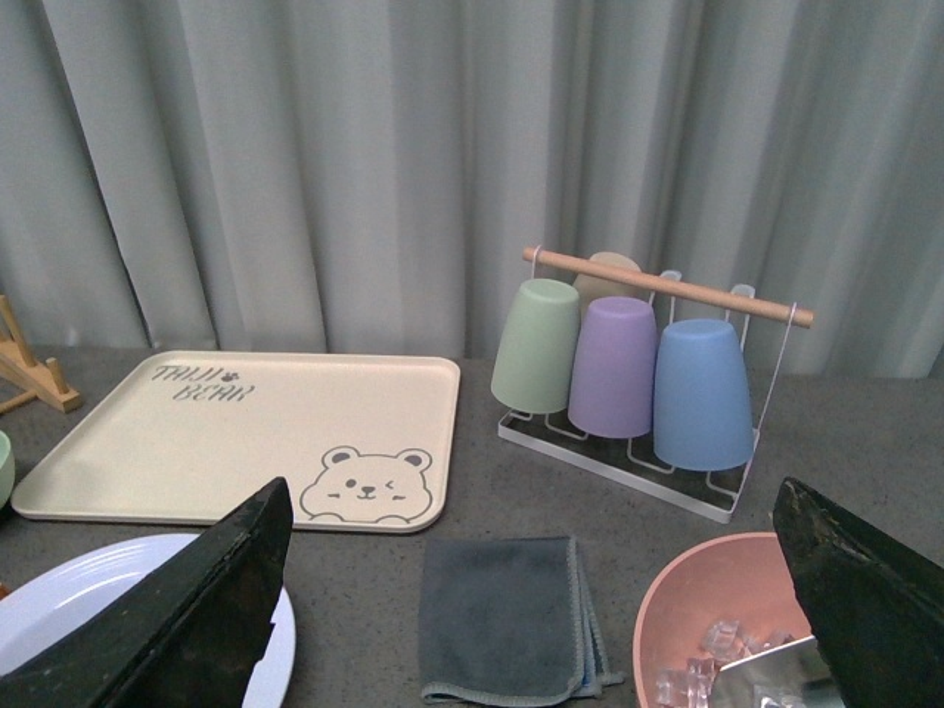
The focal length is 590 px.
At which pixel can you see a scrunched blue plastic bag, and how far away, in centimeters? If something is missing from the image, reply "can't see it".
can't see it
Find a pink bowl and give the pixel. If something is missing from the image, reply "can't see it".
(724, 629)
